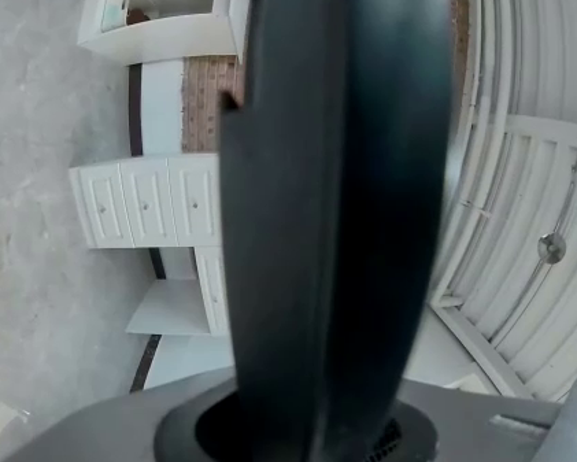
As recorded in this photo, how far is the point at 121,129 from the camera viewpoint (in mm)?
1099

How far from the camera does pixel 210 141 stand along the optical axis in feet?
4.41

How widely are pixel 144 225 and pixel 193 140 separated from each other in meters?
0.76

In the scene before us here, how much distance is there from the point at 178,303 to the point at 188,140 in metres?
1.15

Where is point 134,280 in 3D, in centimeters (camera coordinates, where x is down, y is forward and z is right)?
(32.3, 127.1, -110.7)

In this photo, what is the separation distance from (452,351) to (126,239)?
2.57 m

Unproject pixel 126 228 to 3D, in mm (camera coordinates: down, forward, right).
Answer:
(-33, 828, -743)

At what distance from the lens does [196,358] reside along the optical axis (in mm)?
1272

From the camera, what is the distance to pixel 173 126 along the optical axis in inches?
49.00

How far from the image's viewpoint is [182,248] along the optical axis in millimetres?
1551

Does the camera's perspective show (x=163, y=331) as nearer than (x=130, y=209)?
No

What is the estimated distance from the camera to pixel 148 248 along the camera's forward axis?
4.970 feet

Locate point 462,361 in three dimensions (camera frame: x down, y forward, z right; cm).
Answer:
(111.2, 126.3, 155.8)

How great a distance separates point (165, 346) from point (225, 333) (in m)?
0.68

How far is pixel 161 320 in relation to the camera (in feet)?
3.89

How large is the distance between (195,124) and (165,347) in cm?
163.7

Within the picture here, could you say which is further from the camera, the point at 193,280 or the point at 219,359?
the point at 193,280

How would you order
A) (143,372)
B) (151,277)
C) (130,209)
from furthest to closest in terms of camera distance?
(151,277)
(143,372)
(130,209)

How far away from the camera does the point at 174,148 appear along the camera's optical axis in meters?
1.29

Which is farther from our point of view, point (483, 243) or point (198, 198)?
point (483, 243)

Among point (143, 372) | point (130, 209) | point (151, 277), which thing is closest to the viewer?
point (130, 209)

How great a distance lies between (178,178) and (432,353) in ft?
7.30

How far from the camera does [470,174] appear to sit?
4.445 ft
